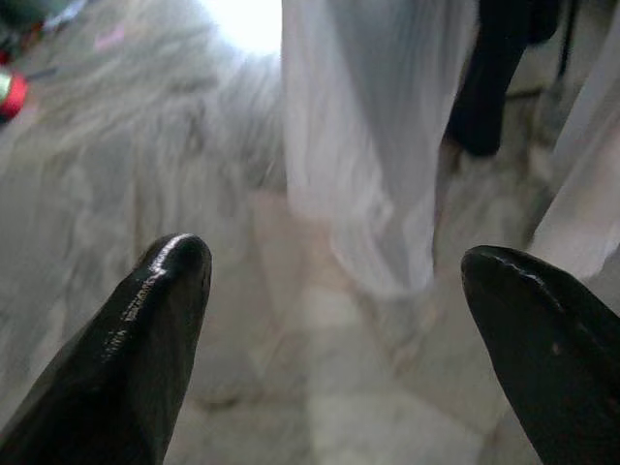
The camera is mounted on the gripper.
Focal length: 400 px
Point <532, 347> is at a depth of 7 cm.
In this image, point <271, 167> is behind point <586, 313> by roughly 94 cm.
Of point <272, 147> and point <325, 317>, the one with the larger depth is point <272, 147>.
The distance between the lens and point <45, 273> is 95 cm.
